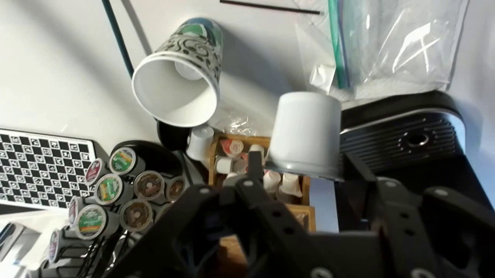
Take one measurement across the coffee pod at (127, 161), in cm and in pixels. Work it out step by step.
True size ≈ 5.0 cm
Edges: (127, 147), (127, 174)
Size in the image = 174 - 147 = 27 px
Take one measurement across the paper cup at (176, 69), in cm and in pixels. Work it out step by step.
True size ≈ 11.5 cm
Edges: (172, 125), (180, 25)
Size in the image = sqrt((180 - 172)^2 + (125 - 25)^2) = 100 px
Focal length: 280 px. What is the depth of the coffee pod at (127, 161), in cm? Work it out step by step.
Depth = focal length * true size / size in the image = 280 * 5.0 / 27 = 51.9 cm
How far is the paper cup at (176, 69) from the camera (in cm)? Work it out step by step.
Depth = focal length * true size / size in the image = 280 * 11.5 / 100 = 32.2 cm
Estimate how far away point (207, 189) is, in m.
0.12
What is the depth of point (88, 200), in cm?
47.0
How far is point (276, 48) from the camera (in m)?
0.38
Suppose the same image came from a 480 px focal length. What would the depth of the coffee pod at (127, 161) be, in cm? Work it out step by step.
Depth = focal length * true size / size in the image = 480 * 5.0 / 27 = 88.9 cm
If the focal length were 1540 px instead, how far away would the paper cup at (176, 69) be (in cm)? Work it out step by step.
Depth = focal length * true size / size in the image = 1540 * 11.5 / 100 = 177.1 cm
